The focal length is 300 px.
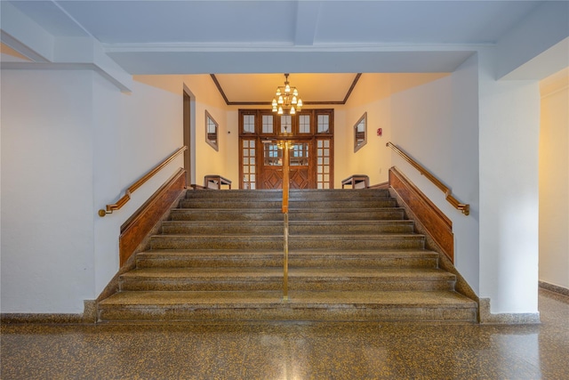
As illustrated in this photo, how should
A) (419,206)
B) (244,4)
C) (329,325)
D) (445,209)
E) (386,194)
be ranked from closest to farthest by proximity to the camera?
(244,4) < (329,325) < (445,209) < (419,206) < (386,194)

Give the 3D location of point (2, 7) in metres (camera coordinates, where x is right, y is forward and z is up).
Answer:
(-1.94, 2.04, 1.26)

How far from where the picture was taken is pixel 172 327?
2588 millimetres

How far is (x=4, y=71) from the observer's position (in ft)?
8.73

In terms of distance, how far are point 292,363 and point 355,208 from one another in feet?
9.35

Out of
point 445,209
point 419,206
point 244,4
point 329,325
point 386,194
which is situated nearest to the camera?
point 244,4

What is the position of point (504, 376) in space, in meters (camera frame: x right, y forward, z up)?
(1.44, 1.93, -1.22)

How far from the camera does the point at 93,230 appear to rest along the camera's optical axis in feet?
8.97

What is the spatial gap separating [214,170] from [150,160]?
3386mm

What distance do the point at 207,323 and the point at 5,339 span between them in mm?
1605

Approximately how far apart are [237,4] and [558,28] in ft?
7.26

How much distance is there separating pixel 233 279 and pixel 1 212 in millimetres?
2212

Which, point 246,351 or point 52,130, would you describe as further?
point 52,130

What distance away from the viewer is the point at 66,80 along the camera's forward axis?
2.72 m

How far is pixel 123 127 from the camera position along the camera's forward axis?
3.22 meters

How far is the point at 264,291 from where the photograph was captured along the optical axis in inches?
118

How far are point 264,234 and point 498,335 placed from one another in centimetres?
261

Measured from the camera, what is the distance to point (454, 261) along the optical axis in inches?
121

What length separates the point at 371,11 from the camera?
2.16 m

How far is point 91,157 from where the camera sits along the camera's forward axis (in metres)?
2.73

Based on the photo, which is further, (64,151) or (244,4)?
(64,151)

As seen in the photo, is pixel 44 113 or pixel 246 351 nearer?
pixel 246 351

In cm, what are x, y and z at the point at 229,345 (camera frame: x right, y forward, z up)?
(-42, 229, -121)
